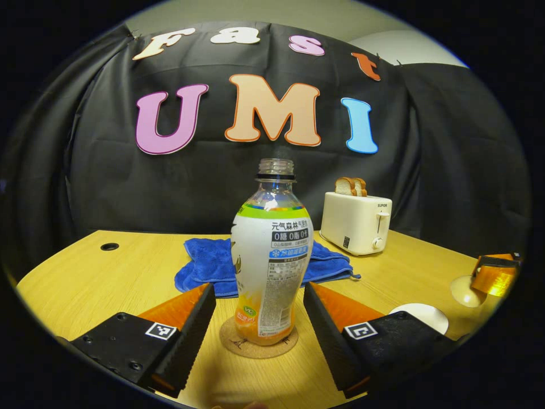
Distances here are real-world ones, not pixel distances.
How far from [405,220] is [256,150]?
0.808 m

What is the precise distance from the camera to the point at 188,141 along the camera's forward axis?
0.516 m

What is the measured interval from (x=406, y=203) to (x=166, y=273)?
98.6 centimetres

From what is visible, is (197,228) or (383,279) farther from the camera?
(197,228)

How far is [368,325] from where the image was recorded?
0.214 feet

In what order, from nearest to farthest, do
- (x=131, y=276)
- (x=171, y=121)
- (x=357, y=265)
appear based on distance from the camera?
(x=131, y=276), (x=357, y=265), (x=171, y=121)

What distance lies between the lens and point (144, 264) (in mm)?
297

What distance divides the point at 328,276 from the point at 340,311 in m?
0.210

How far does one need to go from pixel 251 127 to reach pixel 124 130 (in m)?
0.478

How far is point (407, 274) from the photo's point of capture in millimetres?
277

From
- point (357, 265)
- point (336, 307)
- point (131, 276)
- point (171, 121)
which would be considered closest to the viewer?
point (336, 307)

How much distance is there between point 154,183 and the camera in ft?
1.689

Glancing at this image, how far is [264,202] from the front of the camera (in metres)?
0.114

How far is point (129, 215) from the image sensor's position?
1.636 feet

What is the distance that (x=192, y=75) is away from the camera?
46.9 cm

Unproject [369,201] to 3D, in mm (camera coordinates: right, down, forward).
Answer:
(223, -7, 374)

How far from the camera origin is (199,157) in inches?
21.12

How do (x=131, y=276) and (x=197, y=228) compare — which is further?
(x=197, y=228)

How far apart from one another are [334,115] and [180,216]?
0.727 m

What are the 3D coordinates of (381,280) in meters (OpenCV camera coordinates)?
(0.209, 0.161, 0.272)

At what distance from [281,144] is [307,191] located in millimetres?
214

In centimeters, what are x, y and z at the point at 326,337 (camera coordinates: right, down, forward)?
(3.3, 8.8, 7.5)

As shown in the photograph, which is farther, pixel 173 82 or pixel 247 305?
pixel 173 82
